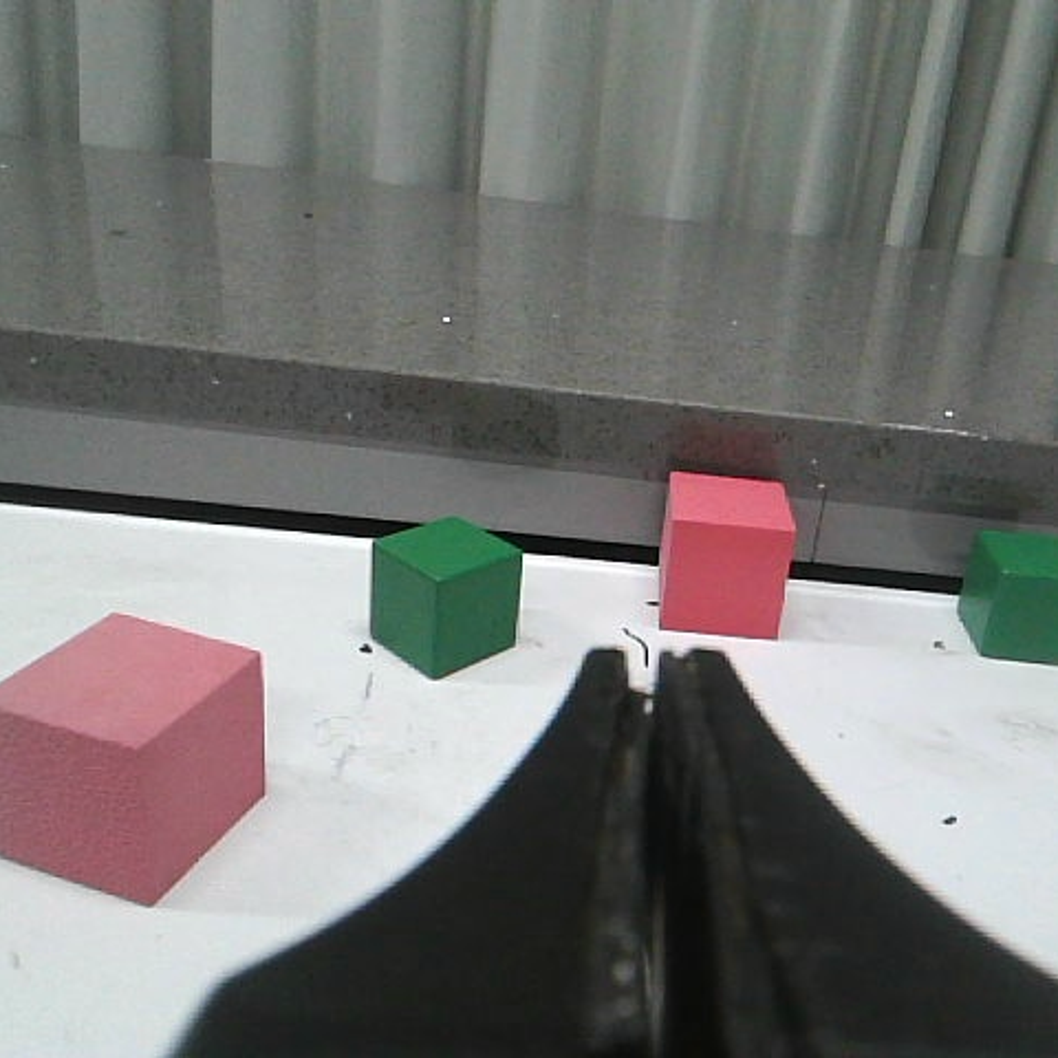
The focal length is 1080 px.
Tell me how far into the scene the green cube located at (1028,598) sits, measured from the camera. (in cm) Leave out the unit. 52.8
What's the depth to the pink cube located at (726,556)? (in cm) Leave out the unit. 51.3
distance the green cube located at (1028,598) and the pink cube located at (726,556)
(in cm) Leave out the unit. 15.0
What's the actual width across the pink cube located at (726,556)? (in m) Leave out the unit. 0.063
